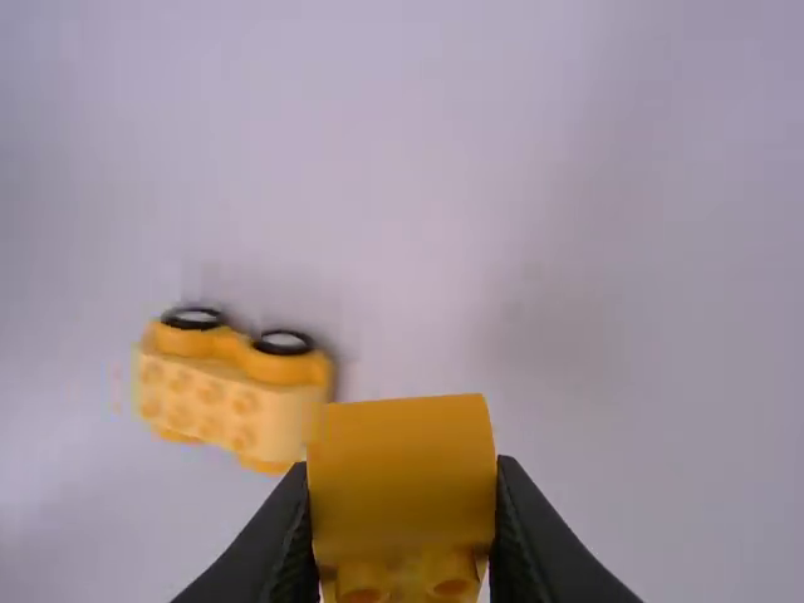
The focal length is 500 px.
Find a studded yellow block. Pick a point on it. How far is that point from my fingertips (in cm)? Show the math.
Where the fingertips would meet: pixel (407, 488), depth ≈ 9.5 cm
Studded yellow block: pixel (239, 398), depth ≈ 20.3 cm
Ahead = object depth - fingertip depth = 20.3 - 9.5 = 10.8 cm
Right of the fingertips ≈ -6.9 cm
Down from the fingertips ≈ 0.3 cm
Total distance = √(ahead² + right² + down²) = √(10.8² + (-6.9)² + 0.3²) = 12.8 cm
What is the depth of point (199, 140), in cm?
23.2
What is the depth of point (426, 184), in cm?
20.3
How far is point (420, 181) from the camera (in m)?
0.20
